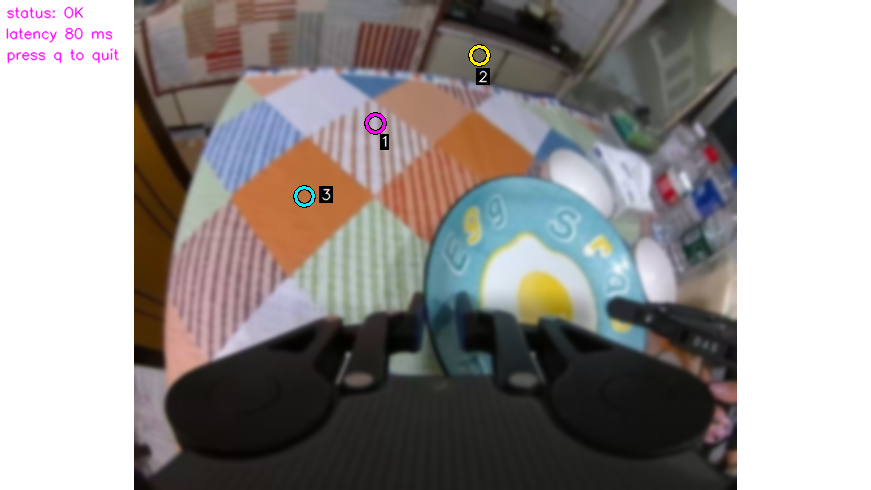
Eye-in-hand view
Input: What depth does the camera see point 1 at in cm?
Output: Around 34.7 centimetres.
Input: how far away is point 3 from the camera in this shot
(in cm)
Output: Around 27.1 centimetres.
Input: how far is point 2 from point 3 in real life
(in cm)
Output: Around 112.0 centimetres.
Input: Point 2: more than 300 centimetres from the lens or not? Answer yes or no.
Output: No.
